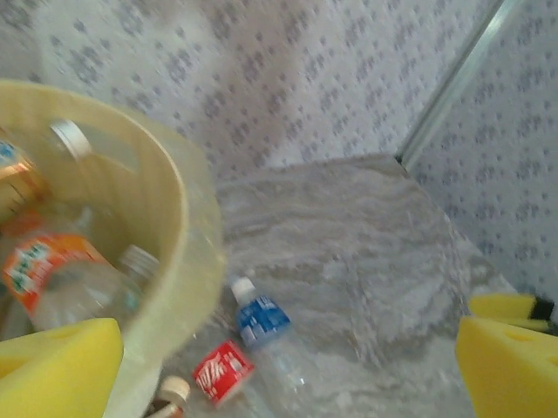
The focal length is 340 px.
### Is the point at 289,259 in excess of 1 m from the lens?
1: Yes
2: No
2

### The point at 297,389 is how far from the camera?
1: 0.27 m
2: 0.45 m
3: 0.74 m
2

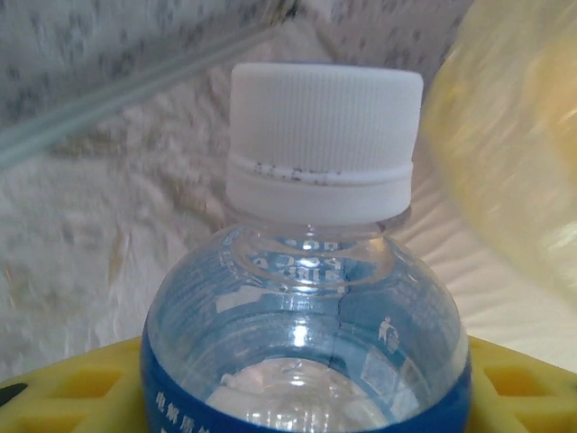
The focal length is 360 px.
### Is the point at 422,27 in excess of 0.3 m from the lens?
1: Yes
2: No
1

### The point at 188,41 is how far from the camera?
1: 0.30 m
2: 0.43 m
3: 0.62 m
2

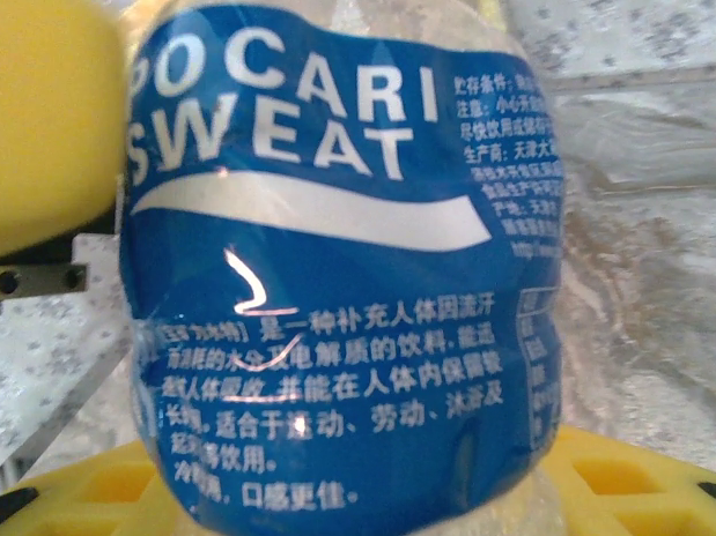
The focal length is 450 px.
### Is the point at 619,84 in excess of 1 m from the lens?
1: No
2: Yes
1

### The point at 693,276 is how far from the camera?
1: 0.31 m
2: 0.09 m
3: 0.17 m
1

